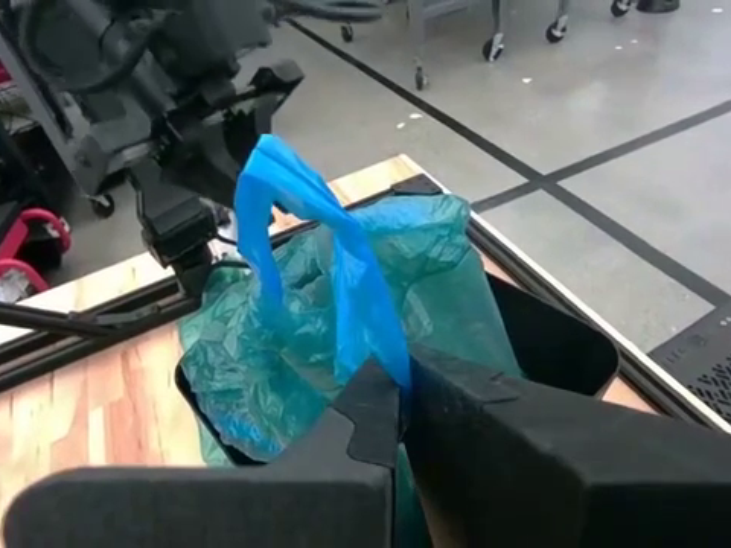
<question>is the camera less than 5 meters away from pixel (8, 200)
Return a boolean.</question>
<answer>true</answer>
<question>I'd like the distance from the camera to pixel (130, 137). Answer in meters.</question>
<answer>0.269 meters</answer>
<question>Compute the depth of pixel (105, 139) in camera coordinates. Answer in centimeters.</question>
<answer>26.0 centimeters</answer>
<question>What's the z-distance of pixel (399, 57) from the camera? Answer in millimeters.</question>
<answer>3365 millimeters</answer>
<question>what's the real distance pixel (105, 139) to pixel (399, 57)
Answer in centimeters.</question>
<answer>343.0 centimeters</answer>
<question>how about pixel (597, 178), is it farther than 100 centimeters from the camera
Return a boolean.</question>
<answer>true</answer>
